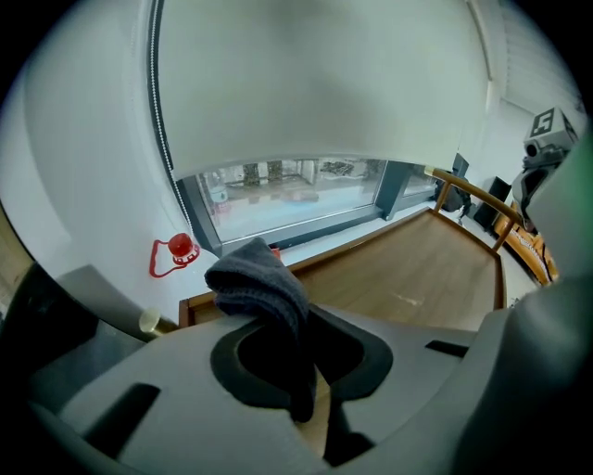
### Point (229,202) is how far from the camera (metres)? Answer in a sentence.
From where the picture was taken, point (229,202) is about 0.523 m away.

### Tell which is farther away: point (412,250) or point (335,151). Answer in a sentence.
Of the pair point (412,250) and point (335,151), the one farther out is point (335,151).

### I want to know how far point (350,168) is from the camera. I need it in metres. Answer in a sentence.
From the lens, point (350,168) is about 0.642 m away.

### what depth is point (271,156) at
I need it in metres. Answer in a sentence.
The picture puts point (271,156) at a depth of 0.270 m.

